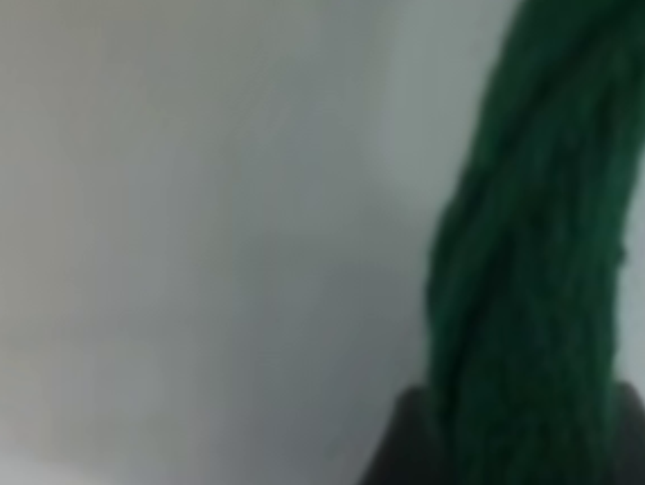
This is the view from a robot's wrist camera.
Operator: What's the camera's distance to point (427,125)?
Robot: 13.7 cm
Operator: Looking at this photo, what's the depth of the cream cloth at (86,100)?
Robot: 14.0 cm
Operator: distance from camera to point (145,274)?
Robot: 14.6 cm
Operator: Now find how far point (427,125) is from point (235,21).
Robot: 2.1 cm
Operator: how far away is point (398,380) from the camera in this shot
Robot: 14.8 cm
